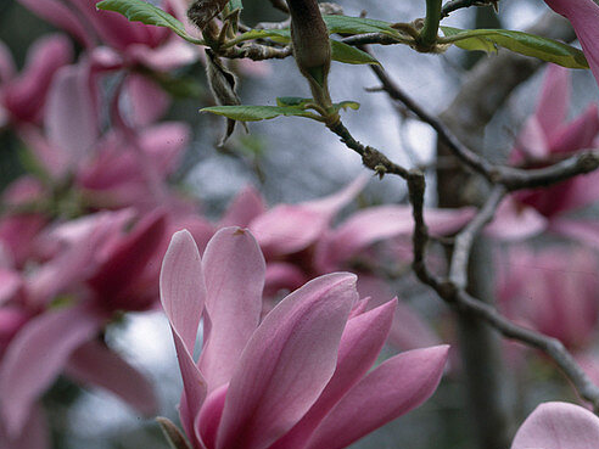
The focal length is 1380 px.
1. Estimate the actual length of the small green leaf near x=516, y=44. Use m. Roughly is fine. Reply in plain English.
That's around 0.05m.
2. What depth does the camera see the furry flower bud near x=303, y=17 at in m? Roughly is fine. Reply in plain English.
The furry flower bud near x=303, y=17 sits about 0.44m away.
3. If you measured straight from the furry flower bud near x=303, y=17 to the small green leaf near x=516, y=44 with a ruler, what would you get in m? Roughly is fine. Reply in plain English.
Looks like 0.08m.
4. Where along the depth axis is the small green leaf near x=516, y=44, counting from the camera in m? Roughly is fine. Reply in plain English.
Roughly 0.47m from the viewpoint.
